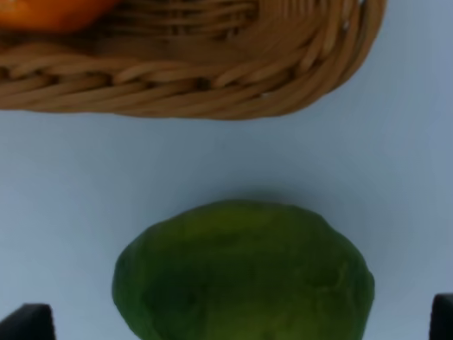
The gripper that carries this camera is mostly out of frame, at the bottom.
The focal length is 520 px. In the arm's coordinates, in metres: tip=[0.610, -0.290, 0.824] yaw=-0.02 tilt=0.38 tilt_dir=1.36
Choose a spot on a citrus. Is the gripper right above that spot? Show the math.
Citrus: at (244, 294)
Going straight down, the gripper lands at: (236, 308)
Gap right in the image ≈ 0.003 m
Gap up in the image ≈ 0.003 m
Image right, in the arm's axes = (cos(yaw), sin(yaw)) = (cos(-0.02), sin(-0.02)) = (1.000, -0.020)
Image up, in the arm's axes = (-sin(yaw), cos(yaw)) = (0.020, 1.000)
Move = gap right × image right + gap up × image up = 0.003 × (1.000, -0.020) + 0.003 × (0.020, 1.000) = (0.003, 0.003) m
Goal = tip + move = (0.610, -0.290) + (0.003, 0.003) = (0.613, -0.287) m
Length of the move = √(0.003² + 0.003²) = 0.004 m
Lined up (within 0.02 m)? 0.004 < 0.02, so yes
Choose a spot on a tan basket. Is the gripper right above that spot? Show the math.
Tan basket: at (164, 70)
Going straight down, the gripper lands at: (236, 308)
Gap right in the image ≈ -0.017 m
Gap up in the image ≈ 0.063 m
Image right, in the arm's axes = (cos(yaw), sin(yaw)) = (cos(-0.02), sin(-0.02)) = (1.000, -0.020)
Image up, in the arm's axes = (-sin(yaw), cos(yaw)) = (0.020, 1.000)
Move = gap right × image right + gap up × image up = -0.017 × (1.000, -0.020) + 0.063 × (0.020, 1.000) = (-0.016, 0.063) m
Goal = tip + move = (0.610, -0.290) + (-0.016, 0.063) = (0.594, -0.227) m
Length of the move = √((-0.016)² + 0.063²) = 0.065 m
Lined up (within 0.02 m)? 0.065 ≥ 0.02, so no
